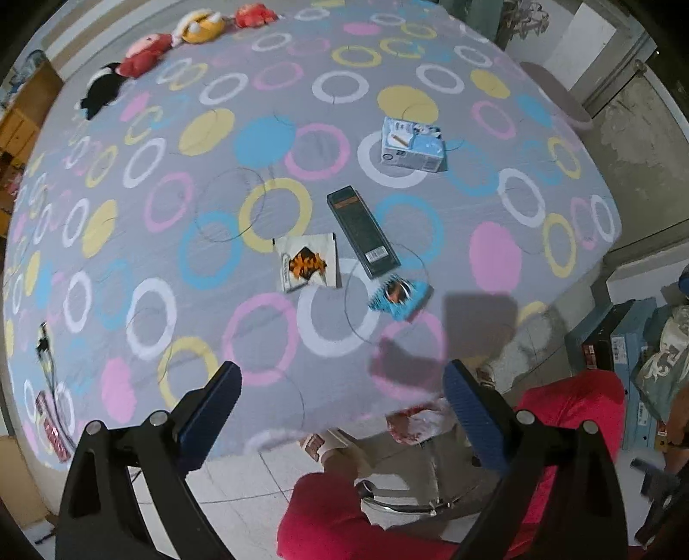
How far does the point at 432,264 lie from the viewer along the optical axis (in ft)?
1.039

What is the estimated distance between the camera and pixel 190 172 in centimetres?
33.8

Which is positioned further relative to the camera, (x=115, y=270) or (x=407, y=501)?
(x=407, y=501)

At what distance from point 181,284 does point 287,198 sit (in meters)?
0.183

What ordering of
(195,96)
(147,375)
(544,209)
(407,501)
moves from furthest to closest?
(407,501) > (195,96) > (544,209) > (147,375)

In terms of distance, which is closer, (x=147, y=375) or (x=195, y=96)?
(x=147, y=375)

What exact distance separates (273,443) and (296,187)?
0.336 metres

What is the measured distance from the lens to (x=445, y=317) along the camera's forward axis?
1.002 feet

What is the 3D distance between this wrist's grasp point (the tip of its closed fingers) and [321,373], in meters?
0.173

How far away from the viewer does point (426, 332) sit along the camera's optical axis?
0.302 m

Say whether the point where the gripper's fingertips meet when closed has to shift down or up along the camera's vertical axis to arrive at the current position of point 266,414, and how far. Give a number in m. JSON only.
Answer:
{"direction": "down", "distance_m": 0.114}

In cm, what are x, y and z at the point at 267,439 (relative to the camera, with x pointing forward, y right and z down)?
(28.1, -9.2, 18.5)

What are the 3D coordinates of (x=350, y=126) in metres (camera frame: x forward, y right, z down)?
(0.356, 0.014, -0.255)

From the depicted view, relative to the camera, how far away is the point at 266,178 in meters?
0.336

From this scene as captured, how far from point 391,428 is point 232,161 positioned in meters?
0.570

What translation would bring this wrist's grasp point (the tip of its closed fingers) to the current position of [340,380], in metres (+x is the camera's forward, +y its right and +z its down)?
(0.161, -0.001, 0.069)

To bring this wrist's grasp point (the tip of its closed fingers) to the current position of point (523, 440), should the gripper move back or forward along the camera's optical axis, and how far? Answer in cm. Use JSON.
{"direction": "back", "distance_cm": 7.7}

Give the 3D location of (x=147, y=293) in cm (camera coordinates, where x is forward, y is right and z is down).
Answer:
(30.3, -27.6, 0.6)

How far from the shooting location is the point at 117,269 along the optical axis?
0.308m

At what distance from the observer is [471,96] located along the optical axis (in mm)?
379

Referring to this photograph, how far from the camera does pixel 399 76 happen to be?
1.256 feet

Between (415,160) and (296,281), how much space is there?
22.9 centimetres

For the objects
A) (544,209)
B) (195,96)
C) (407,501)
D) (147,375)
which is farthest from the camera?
(407,501)

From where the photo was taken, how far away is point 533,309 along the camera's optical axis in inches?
12.40

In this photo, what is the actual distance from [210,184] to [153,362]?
26.6 cm

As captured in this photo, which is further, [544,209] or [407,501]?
[407,501]

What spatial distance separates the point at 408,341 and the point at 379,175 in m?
0.224
